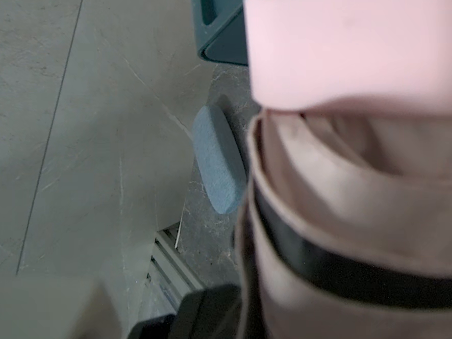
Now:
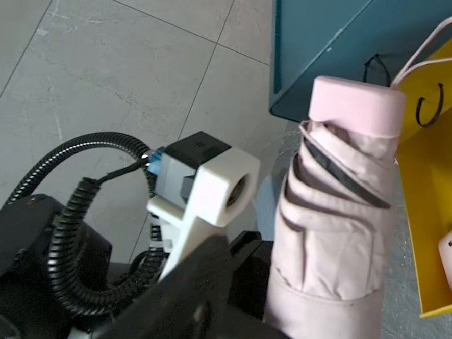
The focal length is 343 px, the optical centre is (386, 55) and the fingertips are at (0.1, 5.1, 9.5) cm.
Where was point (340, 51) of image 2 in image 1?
out of view
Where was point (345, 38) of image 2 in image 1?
out of view
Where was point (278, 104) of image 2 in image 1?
[216, 43]
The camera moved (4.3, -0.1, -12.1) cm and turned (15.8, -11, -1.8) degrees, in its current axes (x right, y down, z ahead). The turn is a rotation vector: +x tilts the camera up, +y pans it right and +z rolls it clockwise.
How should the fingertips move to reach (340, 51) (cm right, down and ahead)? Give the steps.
Same point in image 1: out of view, so can't triangulate
Depth by eye ≈ 25.5 cm
Right of the camera = (x − centre x) × depth ÷ focal length = (340 − 386) × 25.5 ÷ 343 = -3.4 cm
Down from the camera = (y − centre y) × depth ÷ focal length = (51 − 55) × 25.5 ÷ 343 = -0.3 cm
Offset = (right, down, depth) − fingertips = (-3.4, -0.3, 25.5) − (0.1, 5.1, 9.5) = (-3.5, -5.4, 16.0) cm
Would closing now pinch that exact spot? no
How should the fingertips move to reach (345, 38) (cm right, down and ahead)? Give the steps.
Same point in image 1: out of view, so can't triangulate
Depth by eye ≈ 24.7 cm
Right of the camera = (x − centre x) × depth ÷ focal length = (345 − 386) × 24.7 ÷ 343 = -3.0 cm
Down from the camera = (y − centre y) × depth ÷ focal length = (38 − 55) × 24.7 ÷ 343 = -1.2 cm
Offset = (right, down, depth) − fingertips = (-3.0, -1.2, 24.7) − (0.1, 5.1, 9.5) = (-3.1, -6.3, 15.2) cm
Would closing now pinch that exact spot? no
